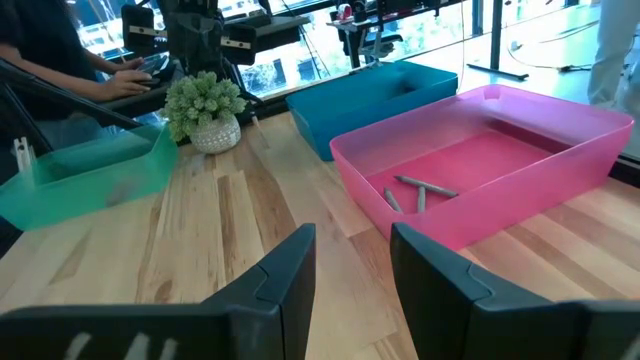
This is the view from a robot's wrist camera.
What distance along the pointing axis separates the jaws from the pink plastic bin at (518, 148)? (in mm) 306 millimetres.
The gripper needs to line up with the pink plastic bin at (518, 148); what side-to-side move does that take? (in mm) Right 235 millimetres.
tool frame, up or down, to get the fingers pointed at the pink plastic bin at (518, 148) Down.
